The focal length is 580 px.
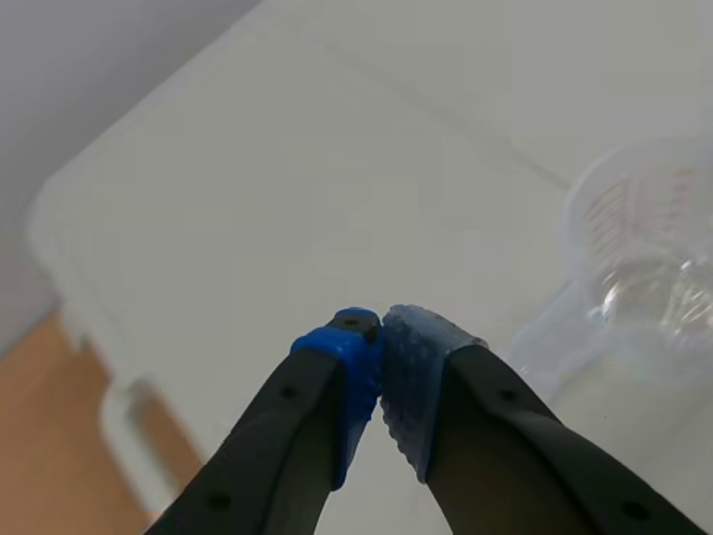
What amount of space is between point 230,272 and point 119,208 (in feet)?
0.409

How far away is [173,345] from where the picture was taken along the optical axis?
0.359m

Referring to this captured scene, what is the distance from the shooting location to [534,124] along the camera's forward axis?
1.241 feet

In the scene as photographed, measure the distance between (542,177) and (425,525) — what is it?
8.39 inches

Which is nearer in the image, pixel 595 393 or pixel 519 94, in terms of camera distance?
pixel 595 393

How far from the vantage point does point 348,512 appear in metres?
0.279

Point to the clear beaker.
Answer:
[675,265]

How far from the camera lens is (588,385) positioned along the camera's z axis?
0.285m

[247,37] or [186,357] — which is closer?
[186,357]

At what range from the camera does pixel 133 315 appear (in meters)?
0.379

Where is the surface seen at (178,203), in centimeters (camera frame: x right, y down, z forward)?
(-13.1, -4.7, 42.3)

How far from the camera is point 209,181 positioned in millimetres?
426

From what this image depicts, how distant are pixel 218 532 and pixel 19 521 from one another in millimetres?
656

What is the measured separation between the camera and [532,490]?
7.3 centimetres

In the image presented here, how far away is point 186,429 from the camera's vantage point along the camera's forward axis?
0.329 metres

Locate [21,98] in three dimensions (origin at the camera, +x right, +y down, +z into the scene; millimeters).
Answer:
(-335, -169, 569)

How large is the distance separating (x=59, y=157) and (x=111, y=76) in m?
0.105

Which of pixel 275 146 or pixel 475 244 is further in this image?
pixel 275 146
